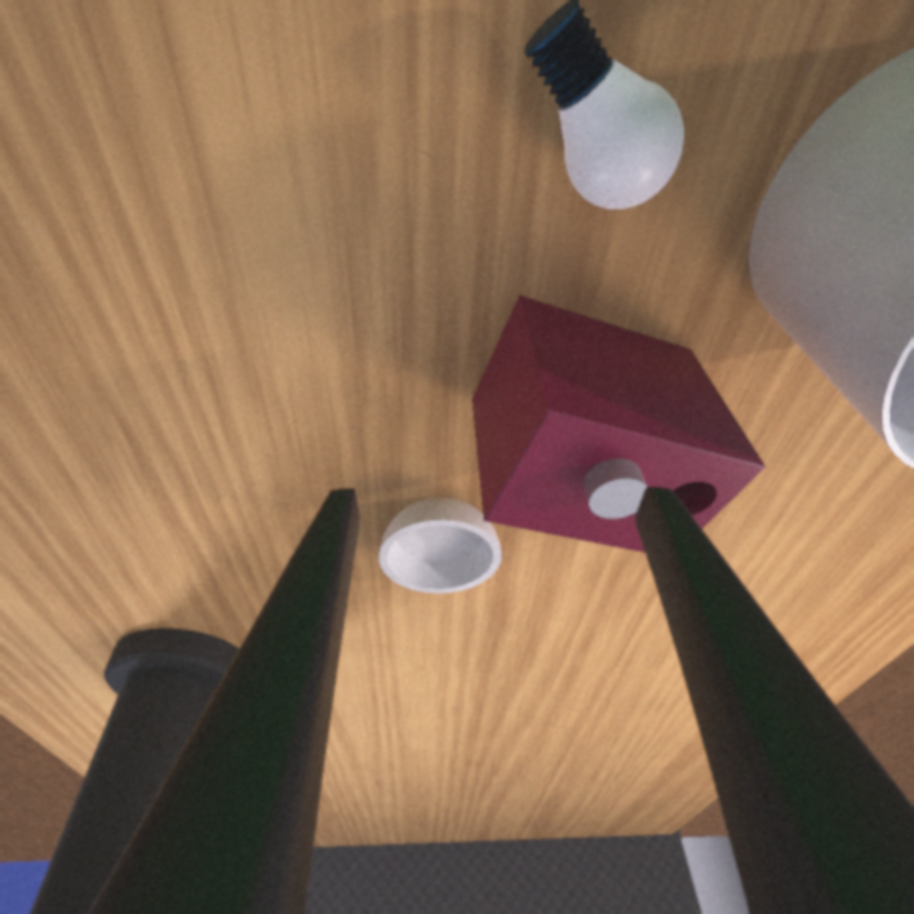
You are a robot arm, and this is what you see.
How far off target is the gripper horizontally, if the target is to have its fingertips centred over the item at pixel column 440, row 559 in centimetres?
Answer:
14.9 cm
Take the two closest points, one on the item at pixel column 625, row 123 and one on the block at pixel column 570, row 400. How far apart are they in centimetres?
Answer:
4.2 cm
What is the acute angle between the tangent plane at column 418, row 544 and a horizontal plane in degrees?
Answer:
0°
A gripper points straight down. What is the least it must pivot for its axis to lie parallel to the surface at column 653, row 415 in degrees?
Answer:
0°
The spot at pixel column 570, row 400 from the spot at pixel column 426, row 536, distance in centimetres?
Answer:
15.3 cm
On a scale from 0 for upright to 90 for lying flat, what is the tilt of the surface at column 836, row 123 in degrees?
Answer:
0°
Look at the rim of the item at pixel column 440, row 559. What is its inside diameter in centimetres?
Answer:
5.5 cm
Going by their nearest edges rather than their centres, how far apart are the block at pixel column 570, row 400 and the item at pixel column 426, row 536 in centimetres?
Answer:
5.6 cm
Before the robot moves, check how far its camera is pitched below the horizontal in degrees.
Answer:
46°
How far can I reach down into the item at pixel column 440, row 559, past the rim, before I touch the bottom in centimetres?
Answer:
1.6 cm
